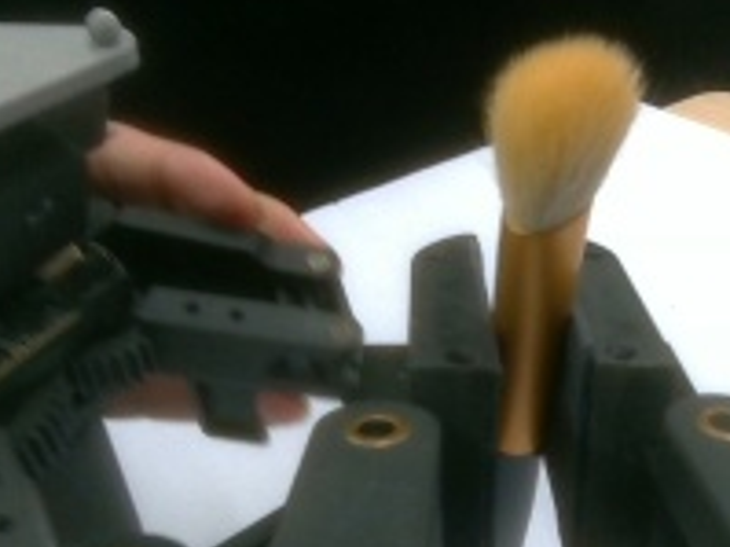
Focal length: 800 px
Camera-to-surface at (445,291) range (inches)?
I'd estimate 3.6 inches.
How much is the distance from the surface at (401,214) to the brush seen at (548,255) (inches)?
I'd say 16.8 inches.
Tell me the distance from the viewpoint to the brush seen at (548,255). In inches, please.
The camera is 3.3 inches from the brush seen at (548,255).
How far away does the surface at (387,71) sit from the point where this was shot (inches)?
I'd say 38.2 inches.
Tell which is farther away: the surface at (320,321) or the surface at (401,214).
I'd go with the surface at (401,214).
The surface at (5,486) or the surface at (137,192), which one's closer?
Pretty sure it's the surface at (5,486).
Give the 3D distance separating the surface at (5,486) and the surface at (445,291). In inches, please.
Best guess: 4.0 inches.
How much distance separates the camera from the surface at (221,324) (inches)?
Maybe 7.0 inches.
